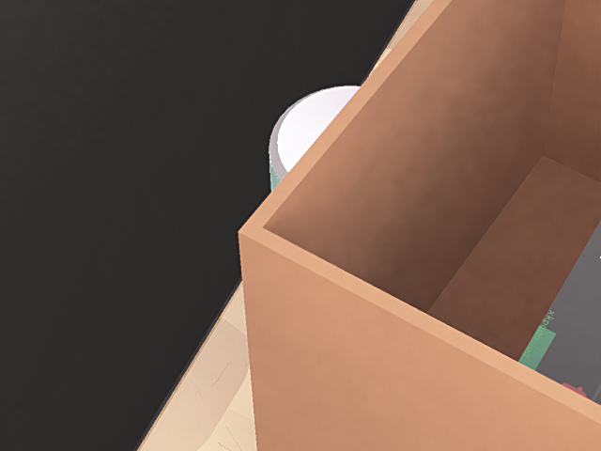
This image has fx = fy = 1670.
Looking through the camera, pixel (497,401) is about 56.6 cm away.
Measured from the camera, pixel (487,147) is 78.7 cm away.
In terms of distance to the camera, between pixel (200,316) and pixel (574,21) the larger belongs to pixel (200,316).
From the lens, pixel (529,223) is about 85.6 cm away.
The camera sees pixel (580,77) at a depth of 82.2 cm.
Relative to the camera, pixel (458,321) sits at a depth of 82.1 cm.
